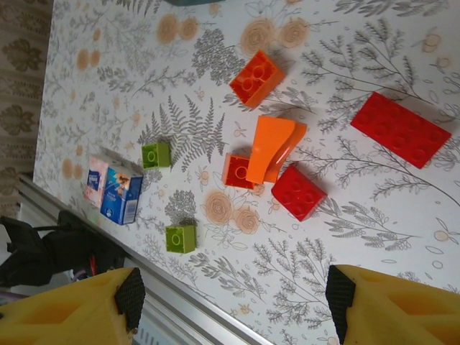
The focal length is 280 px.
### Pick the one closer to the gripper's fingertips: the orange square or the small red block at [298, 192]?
The small red block

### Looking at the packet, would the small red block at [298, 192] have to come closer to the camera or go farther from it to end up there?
Farther

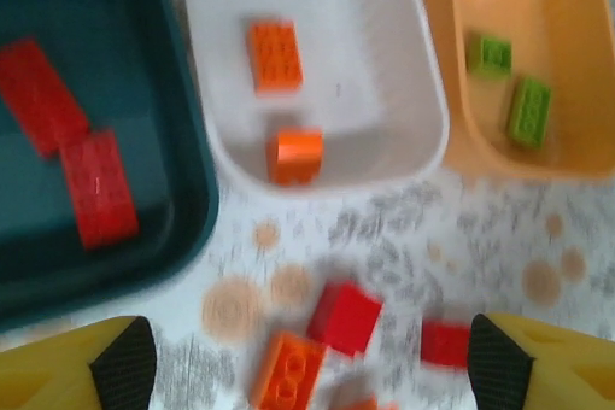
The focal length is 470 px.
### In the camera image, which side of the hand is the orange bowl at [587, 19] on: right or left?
Right

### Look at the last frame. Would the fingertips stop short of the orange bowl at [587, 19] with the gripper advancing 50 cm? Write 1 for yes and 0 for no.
0

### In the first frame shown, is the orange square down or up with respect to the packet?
Up

